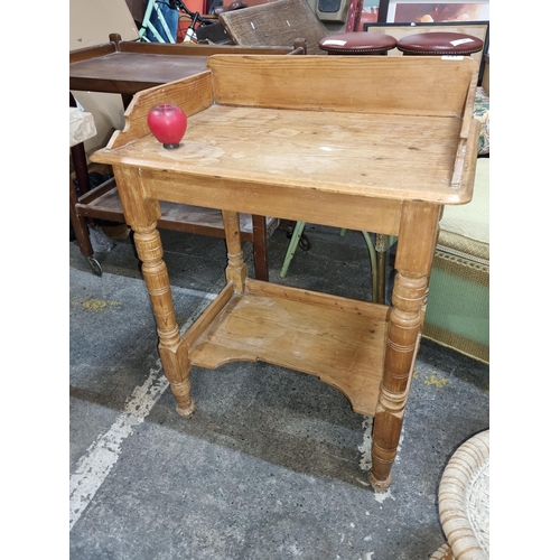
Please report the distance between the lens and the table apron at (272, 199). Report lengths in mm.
1392 millimeters
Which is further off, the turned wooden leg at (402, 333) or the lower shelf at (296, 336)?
the lower shelf
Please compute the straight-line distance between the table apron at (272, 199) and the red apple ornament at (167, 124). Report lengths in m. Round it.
0.27 meters
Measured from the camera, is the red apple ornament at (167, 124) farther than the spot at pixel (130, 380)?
no
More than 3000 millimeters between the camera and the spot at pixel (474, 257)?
no
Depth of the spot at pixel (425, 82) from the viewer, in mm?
1559 millimeters
